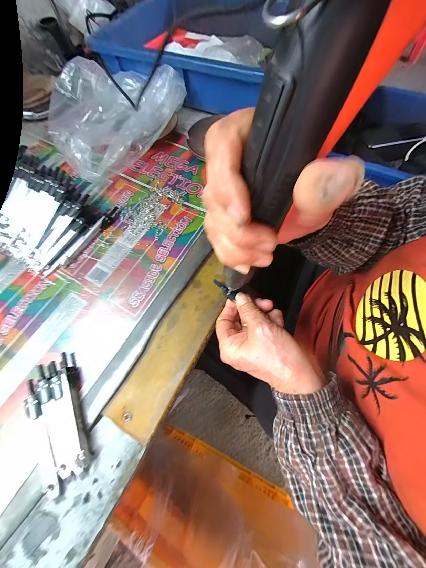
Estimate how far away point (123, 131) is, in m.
0.337
